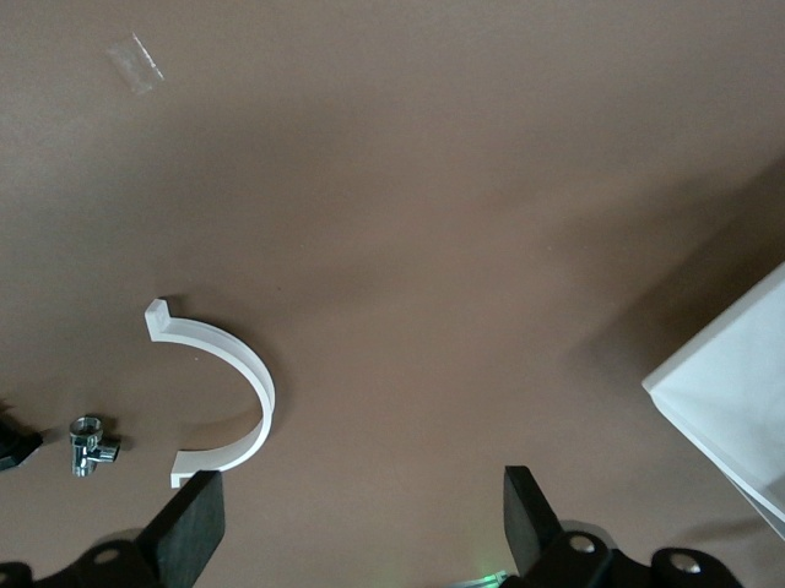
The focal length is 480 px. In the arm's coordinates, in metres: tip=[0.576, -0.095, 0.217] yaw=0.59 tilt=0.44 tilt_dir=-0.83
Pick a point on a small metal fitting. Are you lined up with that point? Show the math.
Small metal fitting: at (88, 444)
Where the gripper would land: (359, 233)
Error right in the picture ≈ -0.252 m
Error up in the picture ≈ -0.179 m
Picture right, in the arm's axes = (cos(yaw), sin(yaw)) = (cos(0.59), sin(0.59)) = (0.831, 0.556)
Picture up, in the arm's axes = (-sin(yaw), cos(yaw)) = (-0.556, 0.831)
Move = error right × picture right + error up × picture up = -0.252 × (0.831, 0.556) + (-0.179) × (-0.556, 0.831) = (-0.110, -0.289) m
Target = tip + move = (0.576, -0.095) + (-0.110, -0.289) = (0.466, -0.384) m
Distance to move = √((-0.110)² + (-0.289)²) = 0.309 m
Lined up (within 0.02 m)? 0.309 ≥ 0.02, so no
